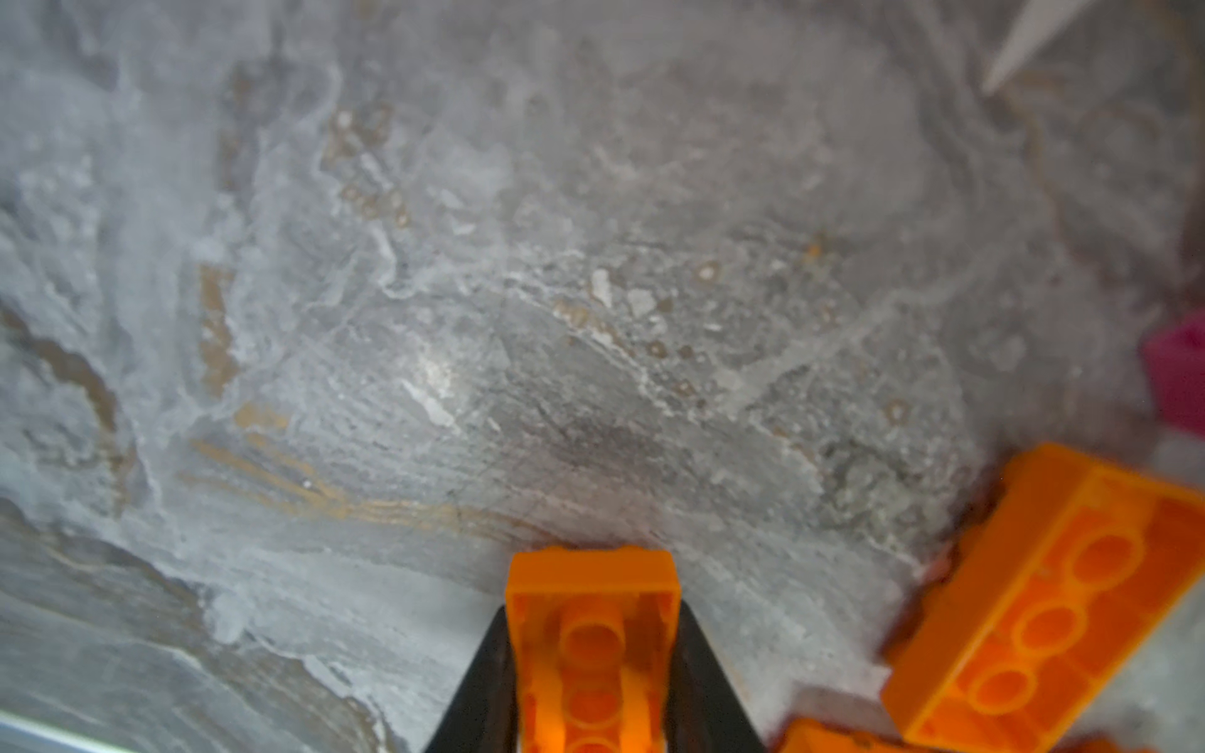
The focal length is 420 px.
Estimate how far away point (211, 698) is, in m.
0.105
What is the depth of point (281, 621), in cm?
9.7
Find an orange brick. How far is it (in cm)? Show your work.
Location: (592, 605)
Edges: (513, 649), (671, 649)
Size in pixels = 671 - 513 = 158 px
True size ≈ 3.0 cm
Distance from the camera = focal length · true size / size in pixels = 420 · 3.0 / 158 = 8.0 cm
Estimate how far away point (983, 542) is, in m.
0.082
